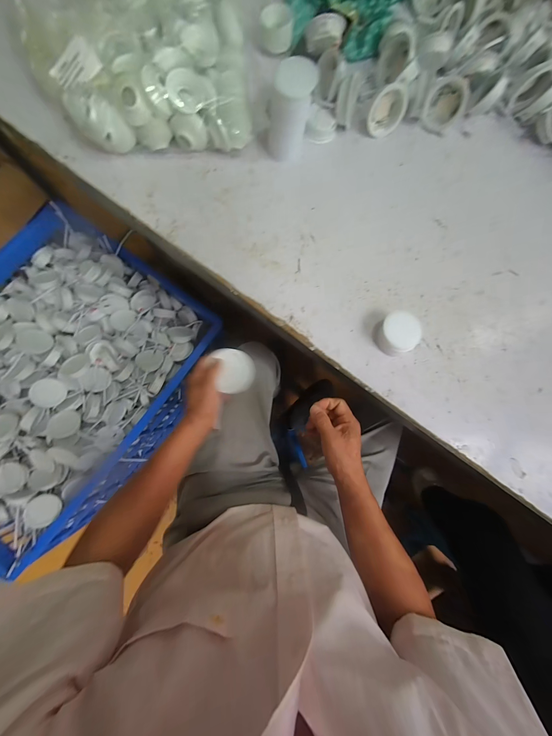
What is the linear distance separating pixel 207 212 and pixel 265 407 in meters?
0.39

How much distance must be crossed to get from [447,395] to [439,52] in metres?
0.65

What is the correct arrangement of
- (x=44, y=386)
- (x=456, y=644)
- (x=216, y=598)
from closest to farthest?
(x=216, y=598) < (x=456, y=644) < (x=44, y=386)

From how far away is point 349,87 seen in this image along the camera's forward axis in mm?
446

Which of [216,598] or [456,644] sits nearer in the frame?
[216,598]

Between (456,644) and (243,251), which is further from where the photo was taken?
(243,251)

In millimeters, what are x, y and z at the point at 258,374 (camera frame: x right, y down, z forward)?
(-36, 14, 553)

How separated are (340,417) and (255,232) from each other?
13.52 inches

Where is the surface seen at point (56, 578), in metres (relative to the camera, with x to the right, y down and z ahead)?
(-0.221, 0.211, 0.264)

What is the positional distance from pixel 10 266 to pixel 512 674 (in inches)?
50.75

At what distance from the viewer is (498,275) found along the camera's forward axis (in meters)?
0.48

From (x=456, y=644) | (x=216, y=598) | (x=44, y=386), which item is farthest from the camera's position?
(x=44, y=386)

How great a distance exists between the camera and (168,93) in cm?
40.1

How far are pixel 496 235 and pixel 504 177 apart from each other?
133mm

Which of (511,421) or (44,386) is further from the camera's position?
(44,386)

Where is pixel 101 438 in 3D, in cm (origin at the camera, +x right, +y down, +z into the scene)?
(-48.5, 19.6, 73.0)

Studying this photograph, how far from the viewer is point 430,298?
46.6 centimetres

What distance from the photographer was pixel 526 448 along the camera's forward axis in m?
0.43

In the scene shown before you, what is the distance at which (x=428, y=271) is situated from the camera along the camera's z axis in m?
0.47

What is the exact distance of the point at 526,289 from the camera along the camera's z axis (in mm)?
480

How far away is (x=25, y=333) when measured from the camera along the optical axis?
0.69 metres

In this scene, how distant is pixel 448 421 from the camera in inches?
16.87

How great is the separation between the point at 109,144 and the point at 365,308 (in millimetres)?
502
